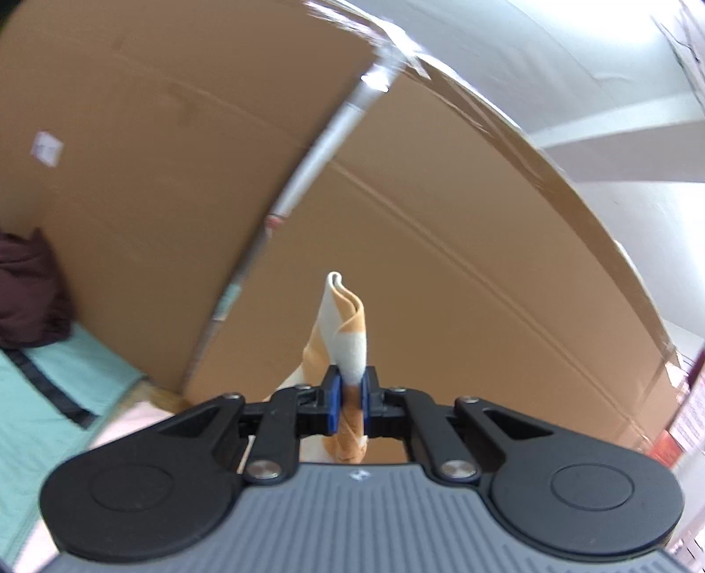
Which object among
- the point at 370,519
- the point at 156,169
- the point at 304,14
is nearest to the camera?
the point at 370,519

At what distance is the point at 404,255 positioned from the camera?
1.106 ft

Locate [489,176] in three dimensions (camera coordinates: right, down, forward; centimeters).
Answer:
(14.6, -12.0, 32.0)

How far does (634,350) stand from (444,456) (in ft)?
1.807

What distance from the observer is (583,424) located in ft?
1.336

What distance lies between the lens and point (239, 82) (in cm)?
30.1

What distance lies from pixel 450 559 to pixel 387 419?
0.199 feet

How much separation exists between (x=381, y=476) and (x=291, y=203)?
30.6 centimetres

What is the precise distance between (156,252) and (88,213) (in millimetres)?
137

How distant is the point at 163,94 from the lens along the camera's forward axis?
0.986 ft

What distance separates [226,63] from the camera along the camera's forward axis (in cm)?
29.4

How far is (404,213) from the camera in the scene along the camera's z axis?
0.327 metres

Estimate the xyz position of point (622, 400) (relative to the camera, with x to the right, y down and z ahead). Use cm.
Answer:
(46.9, 19.7, 40.5)

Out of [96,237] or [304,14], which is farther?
[96,237]

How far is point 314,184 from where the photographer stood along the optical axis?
324 millimetres

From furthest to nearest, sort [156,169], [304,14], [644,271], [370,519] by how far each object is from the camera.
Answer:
1. [644,271]
2. [156,169]
3. [304,14]
4. [370,519]

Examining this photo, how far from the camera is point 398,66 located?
0.299m

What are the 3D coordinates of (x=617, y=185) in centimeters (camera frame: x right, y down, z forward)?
(131.4, -51.3, 119.1)

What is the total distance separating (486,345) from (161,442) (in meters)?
0.365

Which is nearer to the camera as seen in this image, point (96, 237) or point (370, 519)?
point (370, 519)

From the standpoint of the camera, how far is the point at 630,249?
1372mm

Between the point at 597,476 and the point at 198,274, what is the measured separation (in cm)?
39.3

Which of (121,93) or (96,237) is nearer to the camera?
(121,93)
